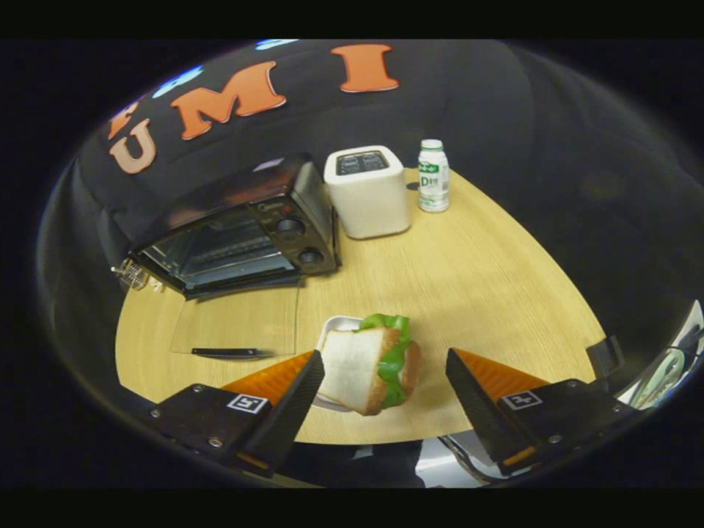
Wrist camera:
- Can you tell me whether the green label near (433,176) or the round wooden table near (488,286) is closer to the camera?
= round wooden table
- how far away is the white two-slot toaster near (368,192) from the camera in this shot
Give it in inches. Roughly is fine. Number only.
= 13
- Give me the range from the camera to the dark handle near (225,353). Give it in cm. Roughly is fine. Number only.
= 29
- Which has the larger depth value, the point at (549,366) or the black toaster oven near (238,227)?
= black toaster oven near (238,227)
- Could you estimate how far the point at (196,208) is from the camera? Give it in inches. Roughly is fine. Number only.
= 11
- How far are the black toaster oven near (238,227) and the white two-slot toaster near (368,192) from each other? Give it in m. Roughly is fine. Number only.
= 0.24
